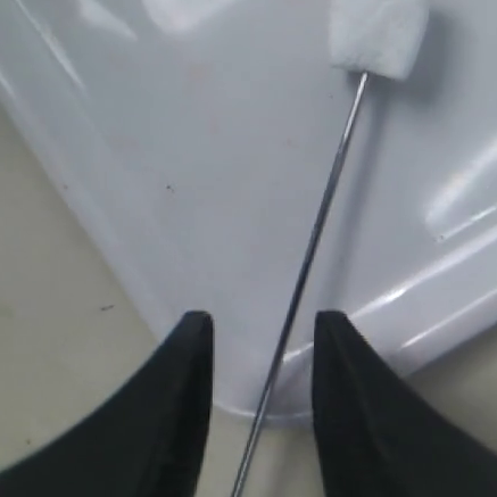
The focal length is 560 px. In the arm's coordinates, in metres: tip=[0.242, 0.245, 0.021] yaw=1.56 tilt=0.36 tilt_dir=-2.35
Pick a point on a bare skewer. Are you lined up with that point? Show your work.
Bare skewer: at (320, 215)
Going straight down, the gripper lands at: (292, 311)
Error right in the image ≈ 0.007 m
Error up in the image ≈ 0.026 m
Image right, in the arm's axes = (cos(yaw), sin(yaw)) = (cos(1.56), sin(1.56)) = (0.011, 1.000)
Image up, in the arm's axes = (-sin(yaw), cos(yaw)) = (-1.000, 0.011)
Move = error right · image right + error up · image up = 0.007 · (0.011, 1.000) + 0.026 · (-1.000, 0.011) = (-0.026, 0.007) m
Goal = tip + move = (0.242, 0.245) + (-0.026, 0.007) = (0.216, 0.252) m
Distance to move = √((-0.026)² + 0.007²) = 0.027 m
Lined up (within 0.02 m)? 0.027 ≥ 0.02, so no
